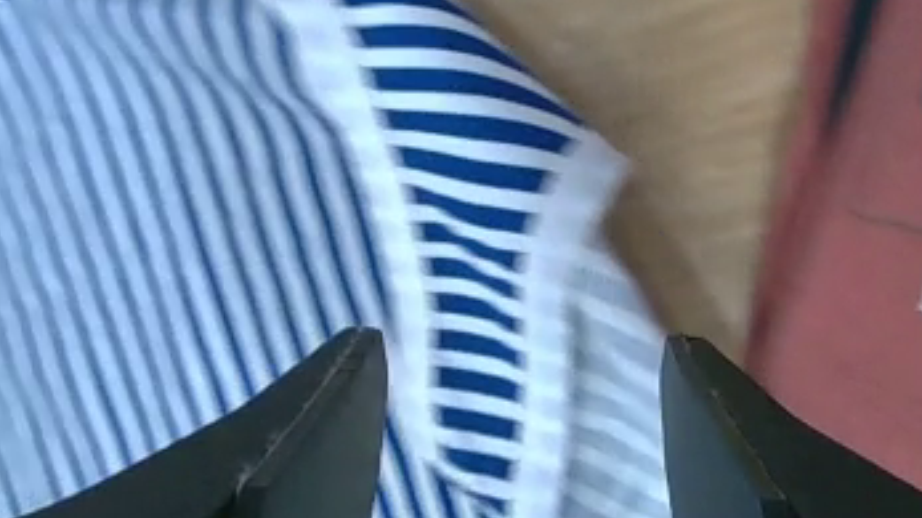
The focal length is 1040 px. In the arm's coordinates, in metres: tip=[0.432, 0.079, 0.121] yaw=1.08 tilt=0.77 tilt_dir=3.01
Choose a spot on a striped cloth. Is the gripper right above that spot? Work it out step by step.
Striped cloth: at (49, 195)
Going straight down, the gripper lands at: (662, 246)
Error right in the image ≈ -0.172 m
Error up in the image ≈ 0.006 m
Image right, in the arm's axes = (cos(yaw), sin(yaw)) = (cos(1.08), sin(1.08)) = (0.471, 0.882)
Image up, in the arm's axes = (-sin(yaw), cos(yaw)) = (-0.882, 0.471)
Move = error right · image right + error up · image up = -0.172 · (0.471, 0.882) + 0.006 · (-0.882, 0.471) = (-0.086, -0.149) m
New position = tip + move = (0.432, 0.079) + (-0.086, -0.149) = (0.346, -0.070) m
Distance to move = √((-0.086)² + (-0.149)²) = 0.172 m
Lined up (within 0.02 m)? 0.172 ≥ 0.02, so no
